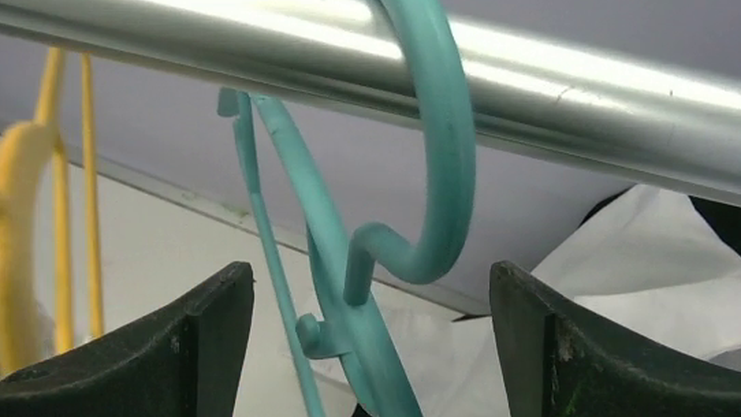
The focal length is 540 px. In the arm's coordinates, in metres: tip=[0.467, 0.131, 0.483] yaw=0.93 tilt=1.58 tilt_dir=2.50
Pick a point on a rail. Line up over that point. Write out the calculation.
Rail: at (639, 116)
Where the gripper would land: below the picture
Offset right in the picture: about 0.033 m
Offset up in the picture: about -0.020 m (as if seen from straight overhead; perspective puts the point's pixel above the landing spot)
Picture right, in the arm's axes = (cos(yaw), sin(yaw)) = (cos(0.93), sin(0.93)) = (0.598, 0.802)
Picture up, in the arm's axes = (-sin(yaw), cos(yaw)) = (-0.802, 0.598)
Move = offset right * picture right + offset up * picture up = 0.033 * (0.598, 0.802) + (-0.020) * (-0.802, 0.598) = (0.036, 0.015) m
Goal = tip + move = (0.467, 0.131) + (0.036, 0.015) = (0.503, 0.146) m
Distance to move = sqrt(0.036^2 + 0.015^2) = 0.039 m
Lined up already (within 0.02 m)? 0.039 >= 0.02, so no
